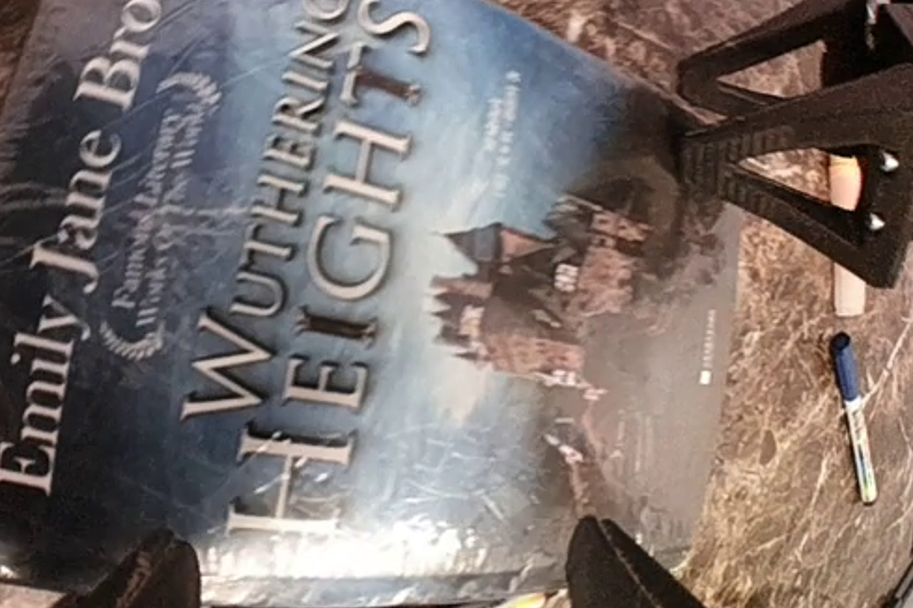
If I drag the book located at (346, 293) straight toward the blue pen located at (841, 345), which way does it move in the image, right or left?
right
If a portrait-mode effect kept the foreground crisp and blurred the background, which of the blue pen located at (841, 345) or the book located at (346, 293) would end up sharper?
the book
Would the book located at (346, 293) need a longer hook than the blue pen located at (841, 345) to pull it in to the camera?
no
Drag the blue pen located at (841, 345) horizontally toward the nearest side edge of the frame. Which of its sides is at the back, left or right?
left
